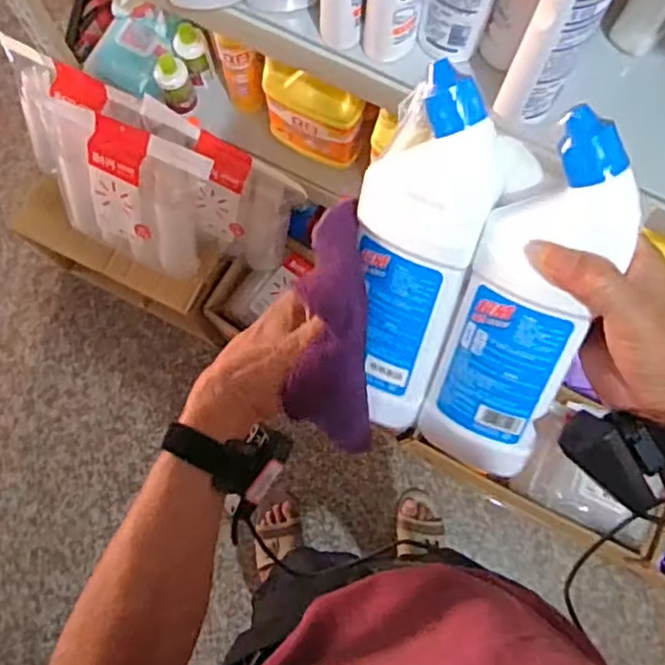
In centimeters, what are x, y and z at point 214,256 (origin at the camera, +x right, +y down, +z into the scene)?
(-22.5, -14.5, 124.0)

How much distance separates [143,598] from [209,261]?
2.912 feet

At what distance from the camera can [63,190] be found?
3.999 feet

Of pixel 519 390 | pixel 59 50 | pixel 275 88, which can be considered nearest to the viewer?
pixel 519 390

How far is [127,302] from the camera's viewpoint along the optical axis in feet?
5.173

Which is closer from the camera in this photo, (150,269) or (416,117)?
(416,117)

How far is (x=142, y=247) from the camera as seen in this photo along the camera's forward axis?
1218 mm

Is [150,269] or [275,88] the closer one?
[275,88]

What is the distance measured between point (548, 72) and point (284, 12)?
0.325 meters

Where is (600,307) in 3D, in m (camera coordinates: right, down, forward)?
(0.146, -0.014, 0.356)

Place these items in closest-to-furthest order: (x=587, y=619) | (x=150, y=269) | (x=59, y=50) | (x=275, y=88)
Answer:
(x=275, y=88)
(x=59, y=50)
(x=150, y=269)
(x=587, y=619)

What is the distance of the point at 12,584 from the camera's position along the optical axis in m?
1.443

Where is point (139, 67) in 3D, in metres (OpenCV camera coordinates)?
(-0.319, -0.438, 1.074)

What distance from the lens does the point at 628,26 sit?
68.5 cm

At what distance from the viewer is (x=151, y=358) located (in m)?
1.546

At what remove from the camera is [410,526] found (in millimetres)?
1394

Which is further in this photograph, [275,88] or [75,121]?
[75,121]

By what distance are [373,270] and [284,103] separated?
0.599m

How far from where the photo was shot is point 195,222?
3.856 feet

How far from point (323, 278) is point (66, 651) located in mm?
276

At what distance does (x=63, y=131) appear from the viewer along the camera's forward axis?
1116 mm

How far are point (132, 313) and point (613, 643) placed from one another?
1306 millimetres

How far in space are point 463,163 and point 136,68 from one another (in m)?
0.874
